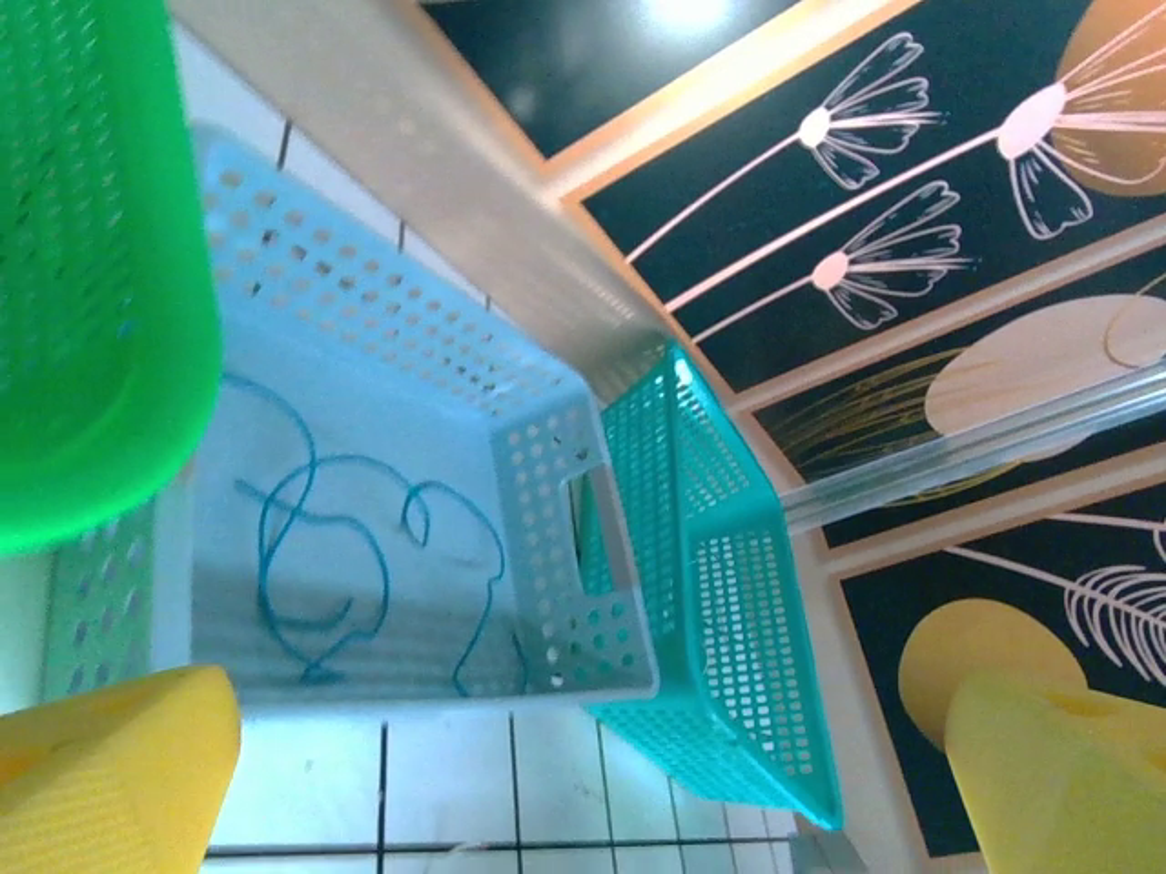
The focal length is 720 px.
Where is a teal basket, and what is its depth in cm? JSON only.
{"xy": [735, 723], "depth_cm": 42.2}
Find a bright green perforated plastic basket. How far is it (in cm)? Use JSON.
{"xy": [106, 292], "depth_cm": 20.4}
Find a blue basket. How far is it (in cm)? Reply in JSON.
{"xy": [403, 374], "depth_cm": 42.2}
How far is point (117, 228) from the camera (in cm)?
21.0
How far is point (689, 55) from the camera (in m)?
0.443
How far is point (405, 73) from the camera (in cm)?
43.0
